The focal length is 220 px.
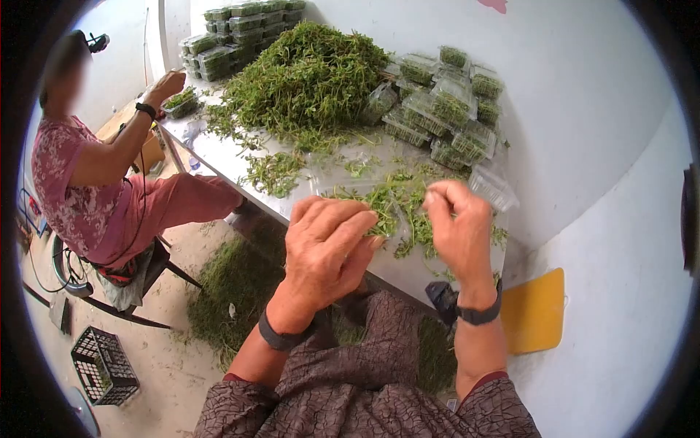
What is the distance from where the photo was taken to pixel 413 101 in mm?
466

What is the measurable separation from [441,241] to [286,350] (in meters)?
0.228

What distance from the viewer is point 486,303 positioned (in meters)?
0.213

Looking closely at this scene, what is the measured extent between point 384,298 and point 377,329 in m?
0.079

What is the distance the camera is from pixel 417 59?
49.0 cm

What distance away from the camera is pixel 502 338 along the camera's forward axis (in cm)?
21.7

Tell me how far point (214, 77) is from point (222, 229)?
80.0cm

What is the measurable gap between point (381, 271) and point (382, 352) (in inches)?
9.10

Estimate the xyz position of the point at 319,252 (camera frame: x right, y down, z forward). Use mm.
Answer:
(-32, 28, 184)

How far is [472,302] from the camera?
0.706 feet

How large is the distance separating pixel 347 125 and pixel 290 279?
1.408 ft

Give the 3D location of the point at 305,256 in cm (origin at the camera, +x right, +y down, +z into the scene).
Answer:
(-4.5, 3.1, 18.4)

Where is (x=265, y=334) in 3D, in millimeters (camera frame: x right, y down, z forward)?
(-109, 134, 222)

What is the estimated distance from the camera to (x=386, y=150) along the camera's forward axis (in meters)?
0.515

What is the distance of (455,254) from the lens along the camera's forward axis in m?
0.205

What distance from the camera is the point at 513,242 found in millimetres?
1025

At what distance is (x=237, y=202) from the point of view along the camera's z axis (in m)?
0.865
